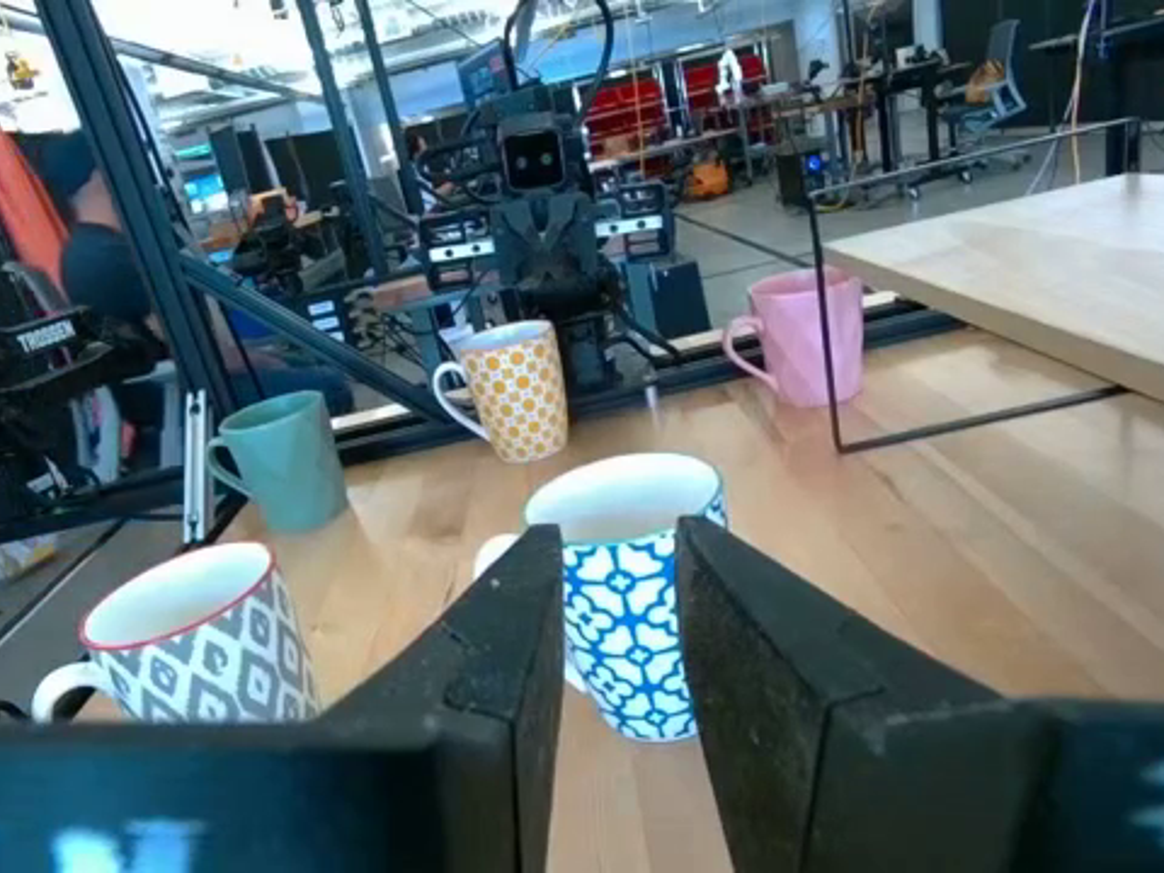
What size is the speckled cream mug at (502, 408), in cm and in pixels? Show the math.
Real size ≈ 11.8 cm
Edges: (488, 330), (512, 461)
Size in pixels = √((512 - 488)² + (461 - 330)²) = 133 px
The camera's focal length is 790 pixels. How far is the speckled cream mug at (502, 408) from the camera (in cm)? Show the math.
Depth = focal length × real size / size in pixels = 790 × 11.8 / 133 = 70.1 cm
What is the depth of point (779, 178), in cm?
496.6
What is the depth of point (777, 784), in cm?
7.0
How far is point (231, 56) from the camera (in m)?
4.071
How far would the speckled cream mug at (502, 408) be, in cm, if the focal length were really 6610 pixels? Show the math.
Depth = focal length × real size / size in pixels = 6610 × 11.8 / 133 = 586.5 cm
